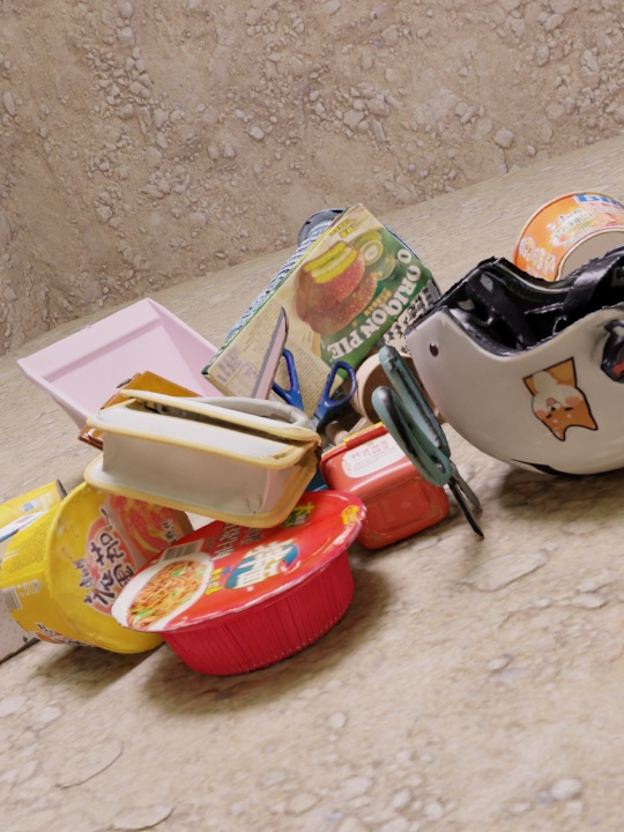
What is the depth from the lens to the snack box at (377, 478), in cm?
84.5
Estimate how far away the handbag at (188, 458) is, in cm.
83.8
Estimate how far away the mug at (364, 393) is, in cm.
109.8
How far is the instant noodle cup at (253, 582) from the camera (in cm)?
76.7
